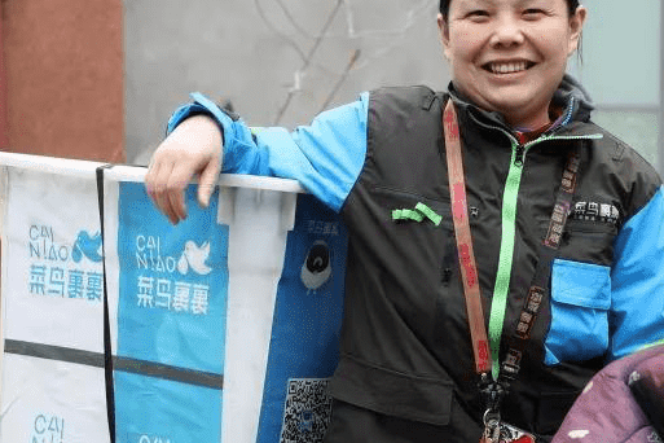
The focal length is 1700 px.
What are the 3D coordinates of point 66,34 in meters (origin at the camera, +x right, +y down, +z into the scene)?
(-1.04, -0.73, 6.83)

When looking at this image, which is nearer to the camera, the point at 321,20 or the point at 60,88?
the point at 60,88

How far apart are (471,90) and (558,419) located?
1.61 ft

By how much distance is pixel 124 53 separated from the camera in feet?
26.3

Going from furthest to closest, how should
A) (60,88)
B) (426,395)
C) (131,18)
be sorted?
(131,18)
(60,88)
(426,395)

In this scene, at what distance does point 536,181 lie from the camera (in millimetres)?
2432

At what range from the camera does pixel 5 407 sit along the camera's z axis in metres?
2.74

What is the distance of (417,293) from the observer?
93.2 inches

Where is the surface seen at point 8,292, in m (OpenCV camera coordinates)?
(-0.51, 0.11, 2.72)

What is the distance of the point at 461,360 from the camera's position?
2367 millimetres

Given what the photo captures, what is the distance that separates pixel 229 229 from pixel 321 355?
23 centimetres

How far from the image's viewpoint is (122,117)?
6.97m

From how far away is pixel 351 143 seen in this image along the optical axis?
246 cm

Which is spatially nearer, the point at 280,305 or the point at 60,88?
the point at 280,305

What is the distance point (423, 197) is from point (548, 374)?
0.31m

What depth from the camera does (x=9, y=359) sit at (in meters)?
2.74

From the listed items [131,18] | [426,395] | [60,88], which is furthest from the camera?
[131,18]

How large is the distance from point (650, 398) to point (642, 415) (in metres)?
0.02

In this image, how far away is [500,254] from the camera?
92.7 inches

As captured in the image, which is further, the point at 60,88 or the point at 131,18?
the point at 131,18

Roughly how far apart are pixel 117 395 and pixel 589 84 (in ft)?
21.6

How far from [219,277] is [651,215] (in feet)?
2.11

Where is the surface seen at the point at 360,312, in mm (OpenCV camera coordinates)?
(41, 130, 2426)
